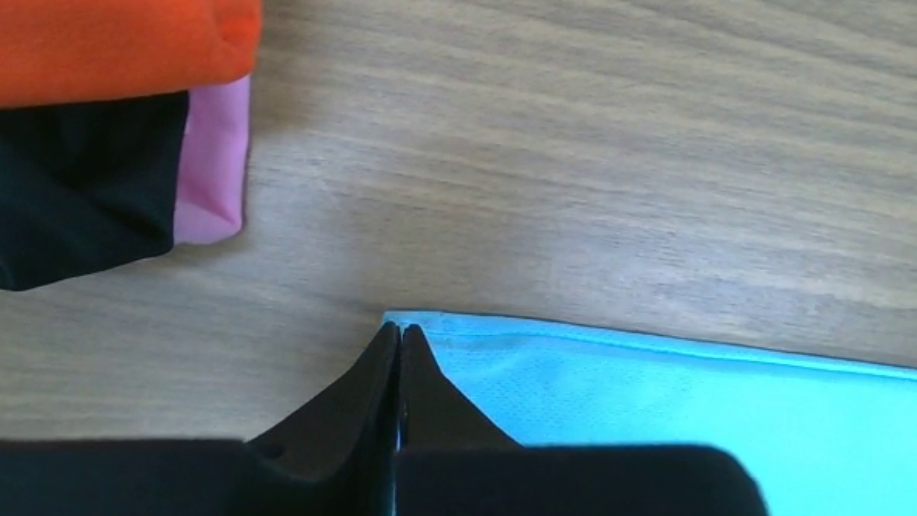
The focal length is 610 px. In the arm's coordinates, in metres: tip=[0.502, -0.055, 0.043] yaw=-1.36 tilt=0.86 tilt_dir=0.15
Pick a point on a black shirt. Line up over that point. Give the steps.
Black shirt: at (34, 192)
Spot straight below the gripper: (397, 326)
Error right in the image ~ -0.068 m
Error up in the image ~ 0.033 m
Image right, in the arm's axes = (cos(yaw), sin(yaw)) = (cos(-1.36), sin(-1.36)) = (0.209, -0.978)
Image up, in the arm's axes = (-sin(yaw), cos(yaw)) = (0.978, 0.209)
Move = error right * image right + error up * image up = -0.068 * (0.209, -0.978) + 0.033 * (0.978, 0.209) = (0.018, 0.073) m
Target = tip + move = (0.502, -0.055) + (0.018, 0.073) = (0.520, 0.018) m
Length of the move = sqrt(0.018**2 + 0.073**2) = 0.075 m
Lined up before moving (within 0.02 m)? 0.075 >= 0.02, so no
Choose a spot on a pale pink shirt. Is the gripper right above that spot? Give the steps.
Pale pink shirt: at (217, 161)
Spot straight below the gripper: (397, 326)
Error right in the image ~ -0.047 m
Error up in the image ~ 0.046 m
Image right, in the arm's axes = (cos(yaw), sin(yaw)) = (cos(-1.36), sin(-1.36)) = (0.209, -0.978)
Image up, in the arm's axes = (-sin(yaw), cos(yaw)) = (0.978, 0.209)
Move = error right * image right + error up * image up = -0.047 * (0.209, -0.978) + 0.046 * (0.978, 0.209) = (0.035, 0.056) m
Target = tip + move = (0.502, -0.055) + (0.035, 0.056) = (0.537, 0.001) m
Length of the move = sqrt(0.035**2 + 0.056**2) = 0.066 m
Lined up (within 0.02 m)? 0.066 >= 0.02, so no
